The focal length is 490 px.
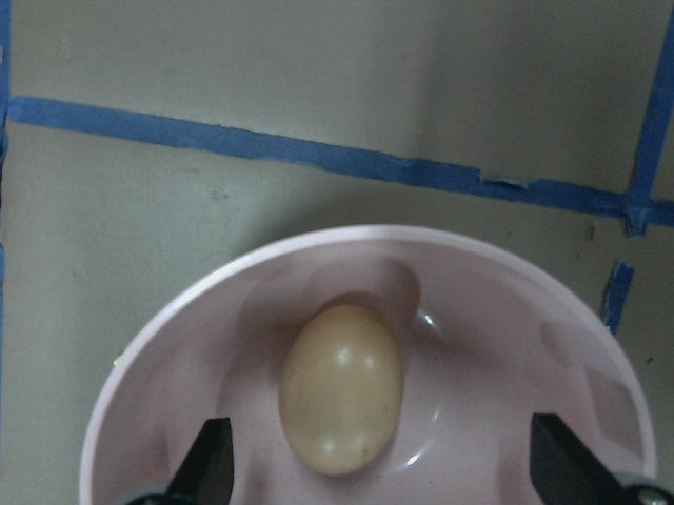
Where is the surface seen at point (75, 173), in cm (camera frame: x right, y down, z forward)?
(-9.5, -2.9, 17.6)

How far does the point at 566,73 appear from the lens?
175 mm

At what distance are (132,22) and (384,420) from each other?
157mm

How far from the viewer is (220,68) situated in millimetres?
170

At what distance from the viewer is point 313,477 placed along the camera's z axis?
0.19 metres

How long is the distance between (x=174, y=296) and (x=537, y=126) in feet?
0.49

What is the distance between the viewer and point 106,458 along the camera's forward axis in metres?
0.13

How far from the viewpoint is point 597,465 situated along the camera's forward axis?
4.54 inches

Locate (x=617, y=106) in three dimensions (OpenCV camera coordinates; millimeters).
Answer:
(101, -54, 178)

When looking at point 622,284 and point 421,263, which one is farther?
point 622,284

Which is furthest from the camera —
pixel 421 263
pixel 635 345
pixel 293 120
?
pixel 635 345

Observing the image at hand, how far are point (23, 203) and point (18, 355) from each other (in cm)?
6.0

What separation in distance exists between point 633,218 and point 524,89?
65 millimetres

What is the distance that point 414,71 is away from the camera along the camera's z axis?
0.17 metres

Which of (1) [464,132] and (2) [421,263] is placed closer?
(2) [421,263]

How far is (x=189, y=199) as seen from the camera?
17.9 centimetres

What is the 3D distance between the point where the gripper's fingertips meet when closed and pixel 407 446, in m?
0.03

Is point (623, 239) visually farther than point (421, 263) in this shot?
Yes

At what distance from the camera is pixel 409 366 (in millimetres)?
183

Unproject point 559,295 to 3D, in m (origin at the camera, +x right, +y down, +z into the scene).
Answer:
(0.057, 0.010, 0.126)

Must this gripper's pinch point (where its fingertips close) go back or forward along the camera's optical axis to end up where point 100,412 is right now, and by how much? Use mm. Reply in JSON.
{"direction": "back", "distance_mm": 39}

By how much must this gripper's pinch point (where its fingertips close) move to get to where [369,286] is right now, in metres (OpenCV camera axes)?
(-0.002, -0.046, 0.010)

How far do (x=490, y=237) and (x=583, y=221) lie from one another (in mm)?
36

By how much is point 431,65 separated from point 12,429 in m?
0.21

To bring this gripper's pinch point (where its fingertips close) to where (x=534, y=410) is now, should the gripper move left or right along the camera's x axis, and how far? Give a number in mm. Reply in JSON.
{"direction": "right", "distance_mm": 51}

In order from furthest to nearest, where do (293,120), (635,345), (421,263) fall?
1. (635,345)
2. (293,120)
3. (421,263)

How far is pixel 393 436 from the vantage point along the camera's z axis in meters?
0.19
